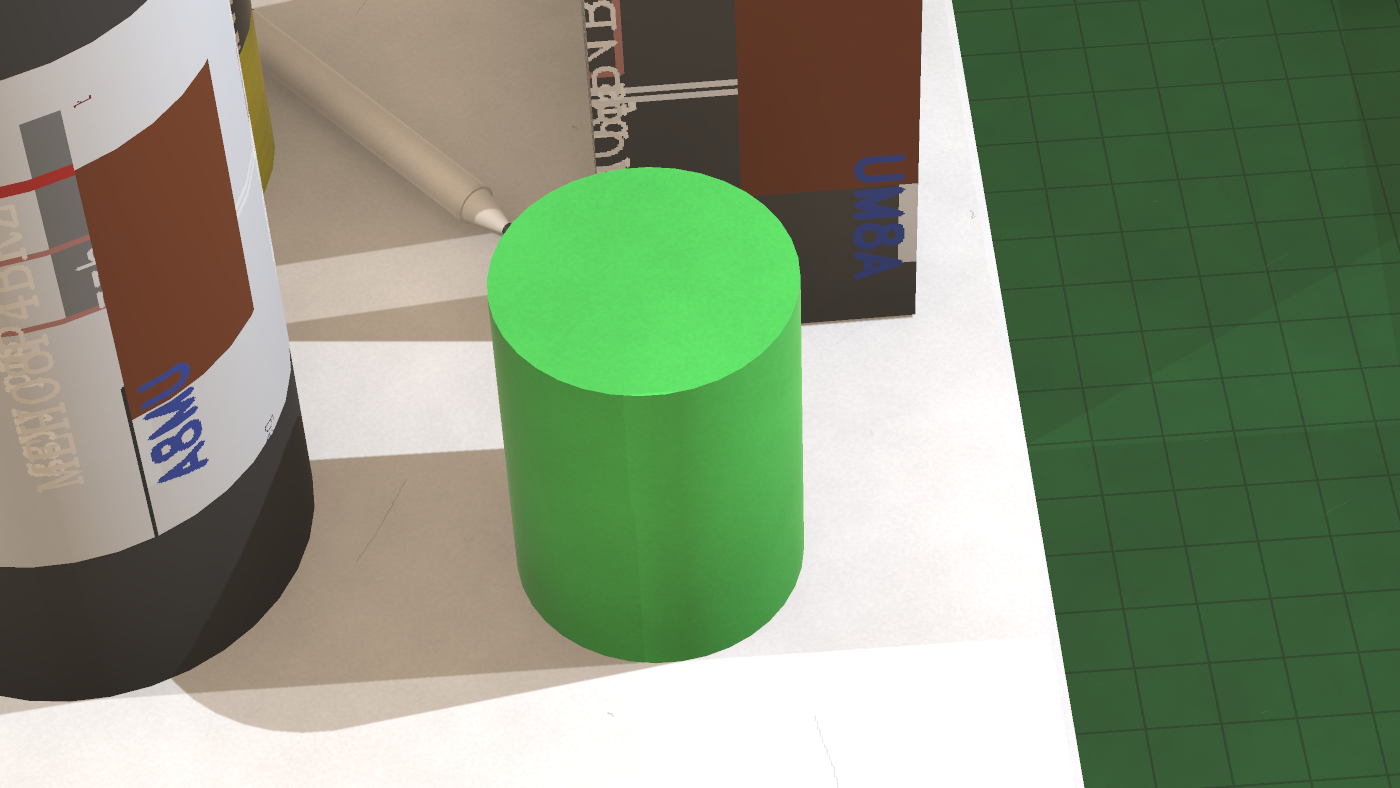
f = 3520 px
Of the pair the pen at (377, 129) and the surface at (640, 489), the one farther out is the pen at (377, 129).
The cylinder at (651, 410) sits 23.7 inches from the camera.
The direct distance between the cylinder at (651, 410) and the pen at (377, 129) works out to 6.3 inches.
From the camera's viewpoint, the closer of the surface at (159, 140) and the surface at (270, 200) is the surface at (159, 140).
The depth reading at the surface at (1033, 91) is 73.1 inches.
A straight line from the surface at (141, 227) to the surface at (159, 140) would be 0.6 inches long.
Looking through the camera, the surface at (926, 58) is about 29.9 inches away.
